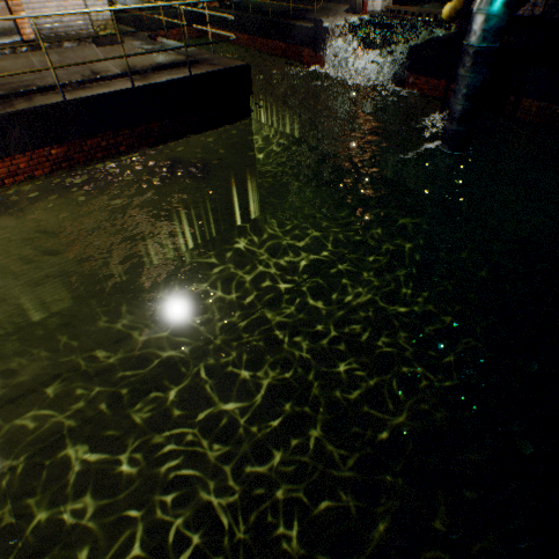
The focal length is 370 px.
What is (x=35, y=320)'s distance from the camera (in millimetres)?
8699

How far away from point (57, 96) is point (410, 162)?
31.8ft

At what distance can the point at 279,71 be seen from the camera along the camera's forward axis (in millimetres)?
14401

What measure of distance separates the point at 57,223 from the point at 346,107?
388 inches

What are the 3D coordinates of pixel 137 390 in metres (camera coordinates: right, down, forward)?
(-2.98, 2.32, 8.40)

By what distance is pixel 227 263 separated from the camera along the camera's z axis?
34.4ft

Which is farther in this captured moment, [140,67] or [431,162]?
[431,162]

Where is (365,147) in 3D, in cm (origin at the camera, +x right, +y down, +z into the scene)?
(319, -489, 1309)

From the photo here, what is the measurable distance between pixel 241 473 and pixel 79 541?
2.65 meters

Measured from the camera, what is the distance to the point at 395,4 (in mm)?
13169

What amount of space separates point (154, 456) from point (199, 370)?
1803mm

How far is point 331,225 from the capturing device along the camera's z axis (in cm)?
1215

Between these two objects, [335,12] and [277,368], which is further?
[335,12]

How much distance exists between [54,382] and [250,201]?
6318 millimetres

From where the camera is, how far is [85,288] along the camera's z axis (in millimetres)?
9032

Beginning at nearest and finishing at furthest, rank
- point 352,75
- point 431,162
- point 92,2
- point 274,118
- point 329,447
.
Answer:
point 329,447 → point 92,2 → point 431,162 → point 352,75 → point 274,118

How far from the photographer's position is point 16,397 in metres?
8.08

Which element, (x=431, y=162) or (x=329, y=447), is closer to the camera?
(x=329, y=447)

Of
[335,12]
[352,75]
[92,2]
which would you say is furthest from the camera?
[335,12]

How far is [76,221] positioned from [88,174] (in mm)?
1061

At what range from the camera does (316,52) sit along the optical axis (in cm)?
1246

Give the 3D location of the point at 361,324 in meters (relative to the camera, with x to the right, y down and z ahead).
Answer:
(2.14, 1.13, 9.48)

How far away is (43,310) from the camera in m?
8.70
